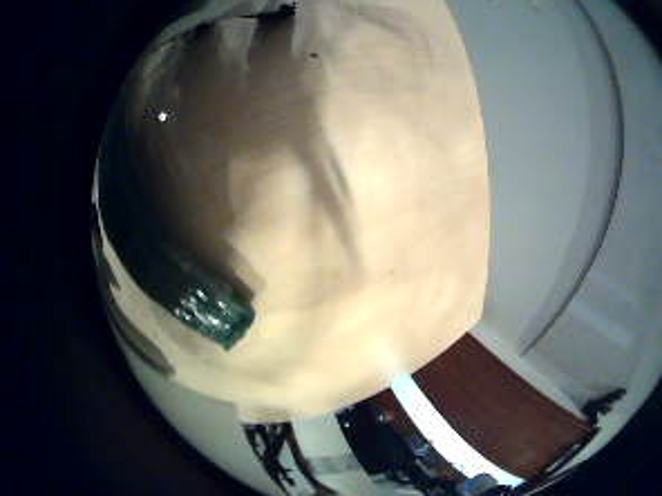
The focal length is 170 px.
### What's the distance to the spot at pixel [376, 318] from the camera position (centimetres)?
I'd say 11.1 cm.

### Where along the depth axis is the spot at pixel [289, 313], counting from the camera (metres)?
0.095 m.

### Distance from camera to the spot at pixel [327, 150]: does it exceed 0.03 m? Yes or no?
yes

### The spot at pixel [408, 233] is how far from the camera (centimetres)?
Roughly 8.4 cm.

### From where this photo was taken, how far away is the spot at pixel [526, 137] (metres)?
Looks like 0.178 m.

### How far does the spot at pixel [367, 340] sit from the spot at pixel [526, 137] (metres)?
I'd say 0.631 m.

